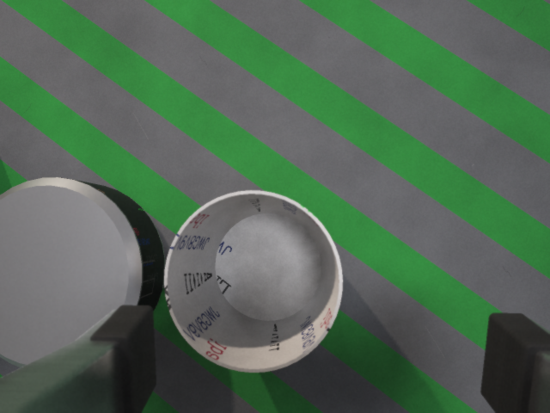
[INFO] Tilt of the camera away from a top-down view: 6 degrees
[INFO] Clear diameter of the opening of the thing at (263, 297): 6.2 centimetres
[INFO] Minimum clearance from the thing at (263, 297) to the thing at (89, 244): 2.0 centimetres
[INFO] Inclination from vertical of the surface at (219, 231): 10 degrees
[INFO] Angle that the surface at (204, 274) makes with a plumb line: 9 degrees
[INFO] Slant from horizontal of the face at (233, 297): 0 degrees
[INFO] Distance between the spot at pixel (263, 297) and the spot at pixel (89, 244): 8.1 centimetres
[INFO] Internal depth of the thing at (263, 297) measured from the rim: 5.0 centimetres
